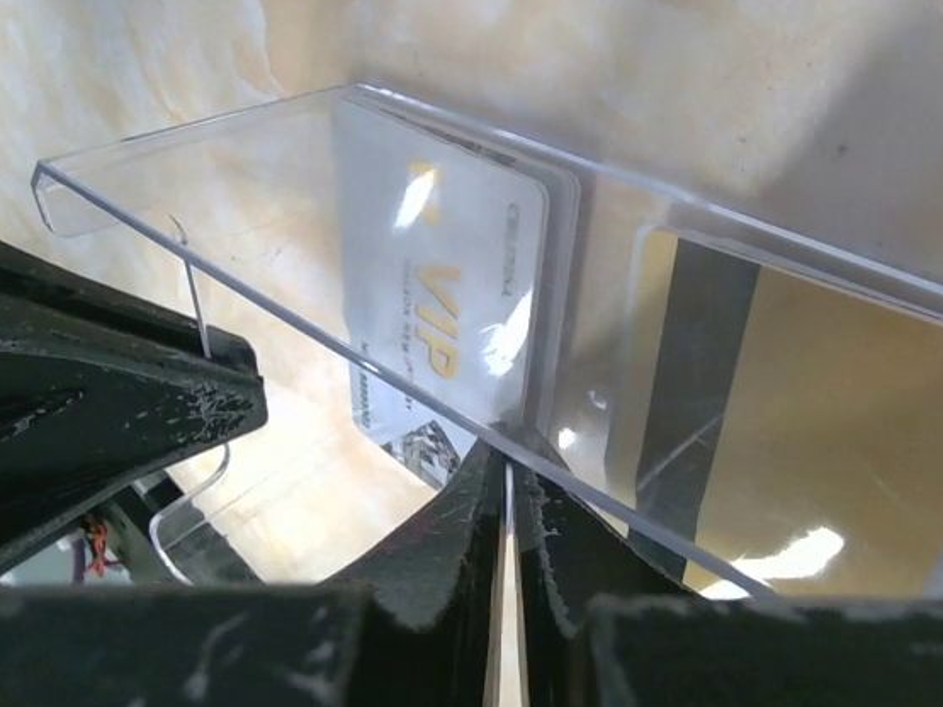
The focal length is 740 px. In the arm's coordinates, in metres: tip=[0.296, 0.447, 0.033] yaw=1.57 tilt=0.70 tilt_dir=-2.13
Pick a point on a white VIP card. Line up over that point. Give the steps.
White VIP card: pixel (446, 310)
Where the gripper would land: (545, 411)
Gap right in the picture ≈ -0.016 m
Gap up in the picture ≈ 0.024 m
Picture right, in the arm's axes = (cos(yaw), sin(yaw)) = (cos(1.57), sin(1.57)) = (0.001, 1.000)
Picture up, in the arm's axes = (-sin(yaw), cos(yaw)) = (-1.000, 0.001)
Move = gap right · picture right + gap up · picture up = -0.016 · (0.001, 1.000) + 0.024 · (-1.000, 0.001) = (-0.024, -0.016) m
Target = tip + move = (0.296, 0.447) + (-0.024, -0.016) = (0.272, 0.431) m
Length of the move = √((-0.024)² + (-0.016)²) = 0.029 m
Lined up to begin with (within 0.02 m)? 0.029 ≥ 0.02, so no
